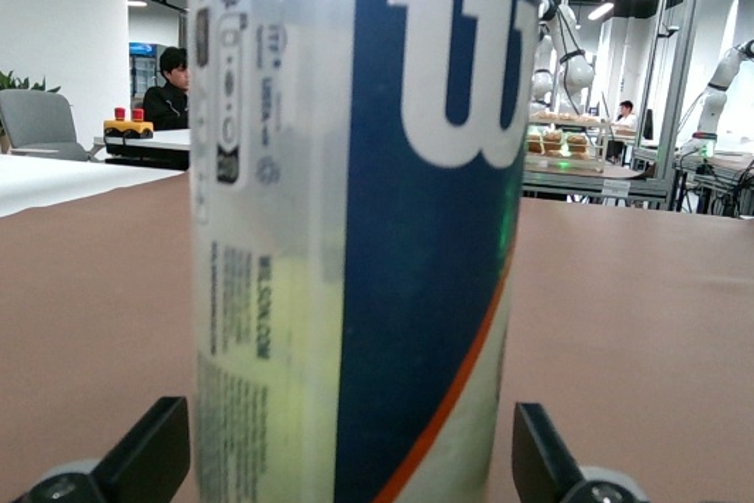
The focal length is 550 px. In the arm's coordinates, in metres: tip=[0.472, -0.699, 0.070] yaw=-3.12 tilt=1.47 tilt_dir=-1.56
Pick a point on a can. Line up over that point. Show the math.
Can: pixel (363, 13)
Spot straight below the gripper: below the image
Gap right in the image ~ 0.000 m
Gap up in the image ~ -0.061 m (measured in the arm's xy plane; from this camera angle, the point appears above the landing spot)
Image right, in the arm's axes = (cos(yaw), sin(yaw)) = (cos(-3.12), sin(-3.12)) = (-1.000, -0.022)
Image up, in the arm's axes = (-sin(yaw), cos(yaw)) = (0.022, -1.000)
Move = gap right * image right + gap up * image up = 0.000 * (-1.000, -0.022) + (-0.061) * (0.022, -1.000) = (-0.001, 0.061) m
Target = tip + move = (0.472, -0.699) + (-0.001, 0.061) = (0.471, -0.638) m
Distance to move = sqrt((-0.001)**2 + 0.061**2) = 0.061 m
Lined up before moving (within 0.02 m)? 0.061 >= 0.02, so no
